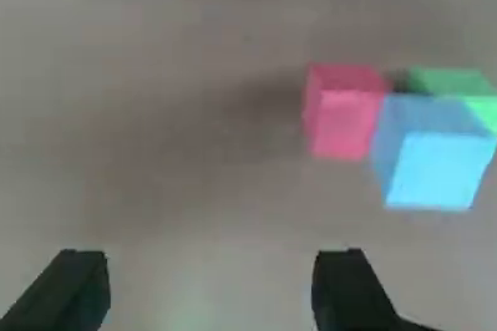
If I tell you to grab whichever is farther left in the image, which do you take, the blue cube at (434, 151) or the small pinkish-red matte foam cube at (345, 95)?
the small pinkish-red matte foam cube
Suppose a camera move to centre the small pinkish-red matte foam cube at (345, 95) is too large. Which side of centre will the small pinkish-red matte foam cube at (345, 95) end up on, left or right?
left
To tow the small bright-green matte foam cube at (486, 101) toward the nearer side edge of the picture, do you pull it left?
no
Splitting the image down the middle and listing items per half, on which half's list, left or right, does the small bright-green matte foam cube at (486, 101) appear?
right
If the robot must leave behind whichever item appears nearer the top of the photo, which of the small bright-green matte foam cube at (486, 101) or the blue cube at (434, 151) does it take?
the blue cube
